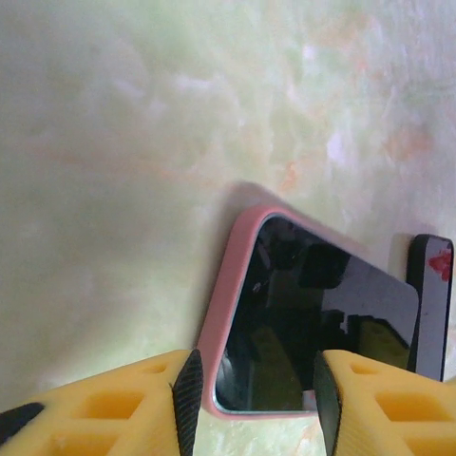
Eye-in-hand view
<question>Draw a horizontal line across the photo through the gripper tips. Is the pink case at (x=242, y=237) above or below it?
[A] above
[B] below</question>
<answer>A</answer>
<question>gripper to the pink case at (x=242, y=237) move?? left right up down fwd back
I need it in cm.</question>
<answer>0.6 cm to the left; 0.6 cm up; 4.3 cm forward</answer>
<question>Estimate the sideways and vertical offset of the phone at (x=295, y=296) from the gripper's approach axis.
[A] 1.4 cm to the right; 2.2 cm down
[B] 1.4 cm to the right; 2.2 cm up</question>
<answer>A</answer>
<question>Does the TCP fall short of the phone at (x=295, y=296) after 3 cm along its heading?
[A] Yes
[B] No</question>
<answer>A</answer>
